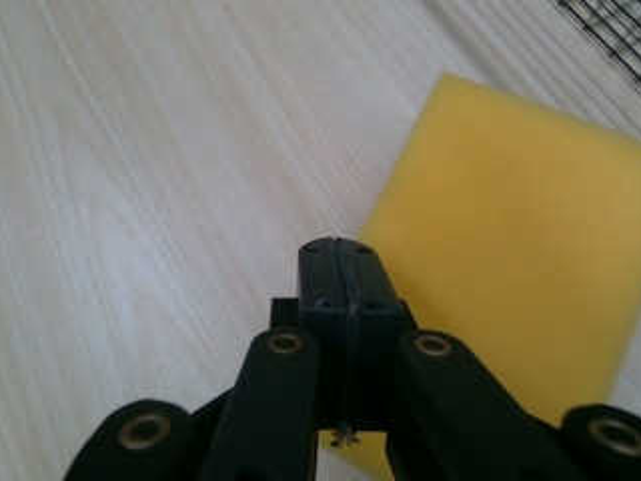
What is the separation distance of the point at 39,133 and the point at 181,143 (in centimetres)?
6.2

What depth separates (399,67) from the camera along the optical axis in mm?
164

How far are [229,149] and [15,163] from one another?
0.090 metres

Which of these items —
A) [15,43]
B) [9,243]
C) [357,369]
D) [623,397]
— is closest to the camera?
[357,369]

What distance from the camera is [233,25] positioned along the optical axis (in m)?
0.175

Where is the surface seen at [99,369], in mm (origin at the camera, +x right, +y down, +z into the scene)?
(-76, 45, 144)

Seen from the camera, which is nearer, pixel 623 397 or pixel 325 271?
pixel 325 271

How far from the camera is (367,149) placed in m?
0.157

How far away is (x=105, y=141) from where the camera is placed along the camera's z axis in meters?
0.166

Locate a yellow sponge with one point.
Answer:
(527, 211)

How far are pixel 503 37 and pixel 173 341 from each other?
16.1 centimetres

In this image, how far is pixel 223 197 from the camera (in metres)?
0.156

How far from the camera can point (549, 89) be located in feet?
0.516

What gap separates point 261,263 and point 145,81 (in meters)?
0.091

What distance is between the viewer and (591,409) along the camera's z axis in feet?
0.199

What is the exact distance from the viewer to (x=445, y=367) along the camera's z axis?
0.220 feet

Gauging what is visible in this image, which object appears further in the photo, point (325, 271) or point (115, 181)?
point (115, 181)

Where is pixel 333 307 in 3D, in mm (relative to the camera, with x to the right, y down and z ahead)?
(2, 12, 79)
